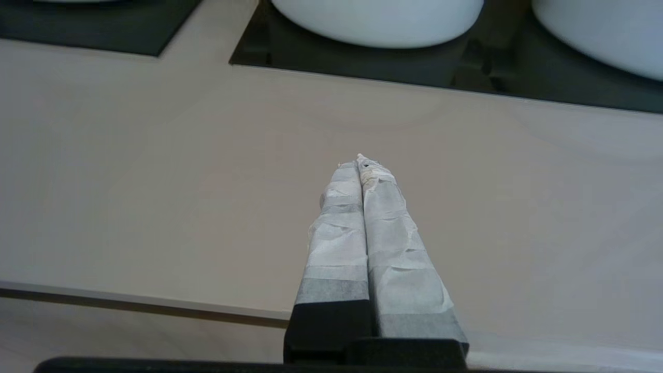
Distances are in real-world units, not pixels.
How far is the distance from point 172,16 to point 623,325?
54.9 cm

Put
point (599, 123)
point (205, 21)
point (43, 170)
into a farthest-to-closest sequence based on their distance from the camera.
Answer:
point (205, 21) > point (599, 123) > point (43, 170)

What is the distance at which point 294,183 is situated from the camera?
0.923ft

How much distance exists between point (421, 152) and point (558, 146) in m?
0.139

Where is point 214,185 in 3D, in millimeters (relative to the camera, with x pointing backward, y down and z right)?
(-275, -2, -99)

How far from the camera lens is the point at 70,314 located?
215mm

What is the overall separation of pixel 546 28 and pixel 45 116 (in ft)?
1.965

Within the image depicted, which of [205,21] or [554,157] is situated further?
[205,21]

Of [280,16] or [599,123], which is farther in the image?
[280,16]

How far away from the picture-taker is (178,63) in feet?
1.212

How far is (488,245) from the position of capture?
0.838ft

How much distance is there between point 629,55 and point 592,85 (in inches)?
1.85

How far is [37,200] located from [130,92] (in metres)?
0.135

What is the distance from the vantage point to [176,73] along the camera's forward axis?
0.358 metres

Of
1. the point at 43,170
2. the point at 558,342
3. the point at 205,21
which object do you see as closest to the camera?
the point at 558,342

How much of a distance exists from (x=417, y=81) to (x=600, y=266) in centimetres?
24.0

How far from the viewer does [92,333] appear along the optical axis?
0.697 feet

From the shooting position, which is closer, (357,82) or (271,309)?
(271,309)

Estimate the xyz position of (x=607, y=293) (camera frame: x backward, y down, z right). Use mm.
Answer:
(-237, 76, 197)

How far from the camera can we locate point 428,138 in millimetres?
319

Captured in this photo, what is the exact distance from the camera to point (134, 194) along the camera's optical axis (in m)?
0.267

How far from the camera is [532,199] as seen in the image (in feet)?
0.929

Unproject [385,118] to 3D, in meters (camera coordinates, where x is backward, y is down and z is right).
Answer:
(-0.332, -0.069, 0.051)
